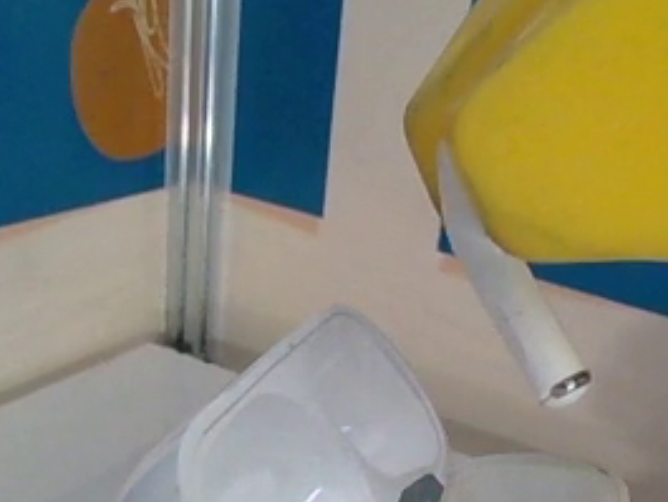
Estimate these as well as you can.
Between the surface at (512, 76) and the surface at (165, 404), the one that lies farther from the camera is the surface at (165, 404).
From the look of it, the surface at (444, 36) is 77.1 cm from the camera.
Taking depth into account, the surface at (512, 76) and the surface at (160, 412) are 72.5 cm apart.
